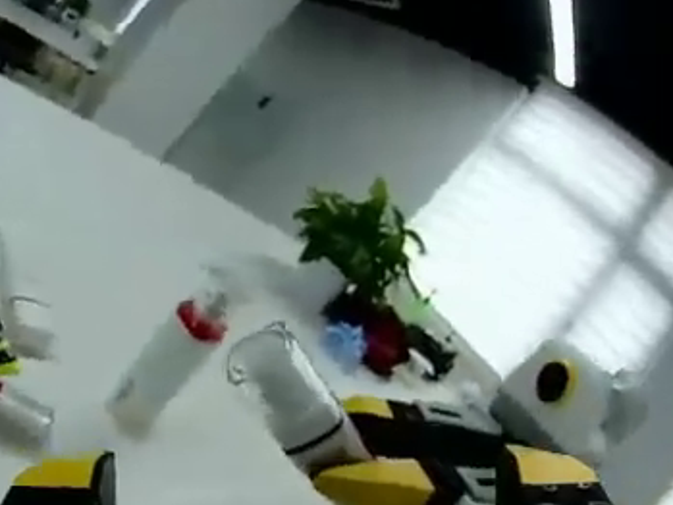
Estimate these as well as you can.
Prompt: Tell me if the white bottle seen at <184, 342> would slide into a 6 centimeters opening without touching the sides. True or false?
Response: True

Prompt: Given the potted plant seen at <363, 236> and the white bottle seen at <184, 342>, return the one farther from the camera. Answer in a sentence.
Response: I think the potted plant.

